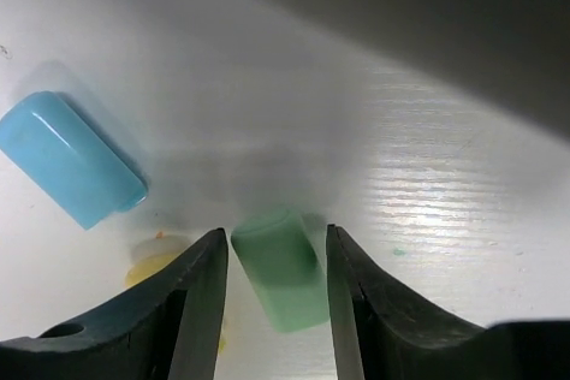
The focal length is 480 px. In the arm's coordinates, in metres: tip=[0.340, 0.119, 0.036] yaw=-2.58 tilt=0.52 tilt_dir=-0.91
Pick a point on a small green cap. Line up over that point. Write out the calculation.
Small green cap: pixel (281, 271)
Spot straight below the gripper: (276, 233)
Gap right in the image ≈ 0.002 m
Gap up in the image ≈ -0.010 m
Image right, in the arm's axes = (cos(yaw), sin(yaw)) = (cos(-2.58), sin(-2.58)) = (-0.846, -0.533)
Image up, in the arm's axes = (-sin(yaw), cos(yaw)) = (0.533, -0.846)
Move = gap right * image right + gap up * image up = 0.002 * (-0.846, -0.533) + (-0.010) * (0.533, -0.846) = (-0.007, 0.007) m
Goal = tip + move = (0.340, 0.119) + (-0.007, 0.007) = (0.333, 0.126) m
Distance to move = sqrt((-0.007)^2 + 0.007^2) = 0.010 m
Lined up before the move (within 0.02 m)? 0.010 < 0.02, so yes
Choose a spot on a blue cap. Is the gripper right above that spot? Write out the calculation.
Blue cap: pixel (69, 159)
Spot straight below the gripper: (276, 233)
Gap right in the image ≈ -0.059 m
Gap up in the image ≈ 0.026 m
Image right, in the arm's axes = (cos(yaw), sin(yaw)) = (cos(-2.58), sin(-2.58)) = (-0.846, -0.533)
Image up, in the arm's axes = (-sin(yaw), cos(yaw)) = (0.533, -0.846)
Move = gap right * image right + gap up * image up = -0.059 * (-0.846, -0.533) + 0.026 * (0.533, -0.846) = (0.064, 0.009) m
Goal = tip + move = (0.340, 0.119) + (0.064, 0.009) = (0.404, 0.128) m
Distance to move = sqrt(0.064^2 + 0.009^2) = 0.065 m
Lined up (within 0.02 m)? 0.065 >= 0.02, so no
